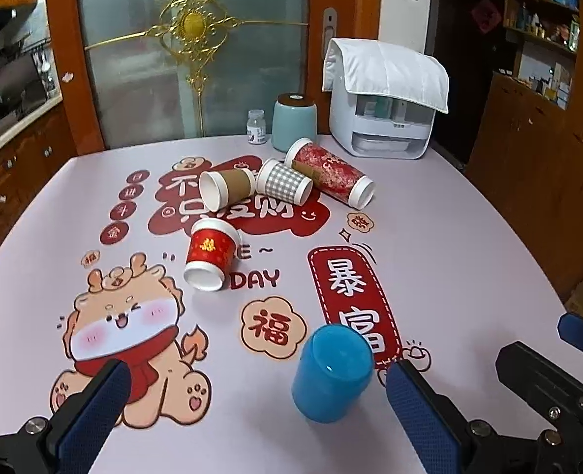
distance from camera to the surface at [357, 49], in mm?
Answer:
~588 mm.
Which of the two, the surface at [369, 347] or the surface at [241, 304], is further from the camera?
Answer:
The surface at [241, 304].
depth of the surface at [202, 351]
Use mm.
Answer:
~330 mm.
Please report the distance between the lens and the surface at [347, 150]. Use mm.
Answer:
~771 mm.
How much distance lies between the surface at [369, 347] and the surface at [357, 49], point to point, in mm?
Answer:
~635 mm.
the surface at [218, 337] vs the surface at [491, 171], which is further away
Answer:
The surface at [491, 171].
